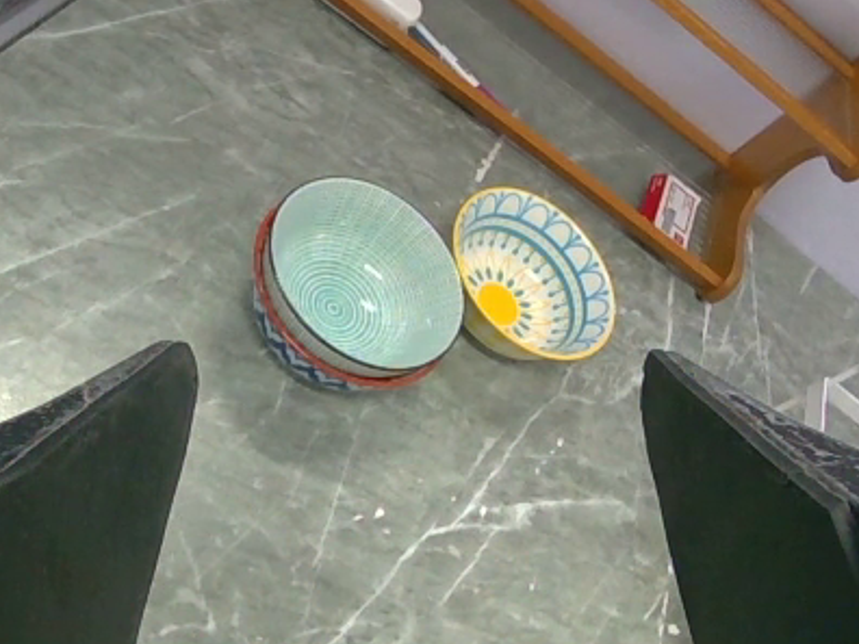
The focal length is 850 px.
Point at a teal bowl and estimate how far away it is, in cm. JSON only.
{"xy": [365, 272], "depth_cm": 46.3}
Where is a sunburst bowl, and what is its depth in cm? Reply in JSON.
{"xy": [539, 282], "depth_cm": 57.6}
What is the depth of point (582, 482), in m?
0.531
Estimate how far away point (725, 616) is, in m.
0.108
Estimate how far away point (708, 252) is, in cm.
72.1
